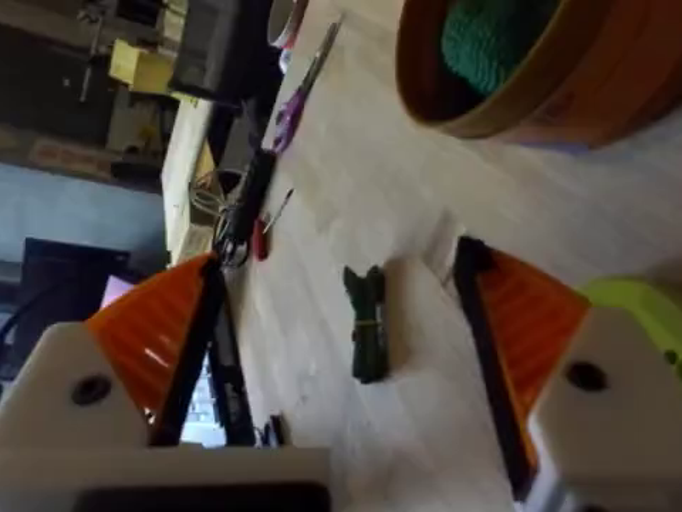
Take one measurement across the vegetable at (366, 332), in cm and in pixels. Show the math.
Actual span: about 9.3 cm
Endpoints: (364, 277), (369, 383)
Apparent span = sqrt((369 - 364)^2 + (383 - 277)^2) = 106 px
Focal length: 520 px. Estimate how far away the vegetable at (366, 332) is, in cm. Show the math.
Distance = focal length * actual span / apparent span = 520 * 9.3 / 106 = 45.6 cm
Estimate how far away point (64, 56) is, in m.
3.299
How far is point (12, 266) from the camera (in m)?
3.615
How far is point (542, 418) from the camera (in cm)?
13.8
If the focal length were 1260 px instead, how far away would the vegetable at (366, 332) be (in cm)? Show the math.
Distance = focal length * actual span / apparent span = 1260 * 9.3 / 106 = 110.5 cm
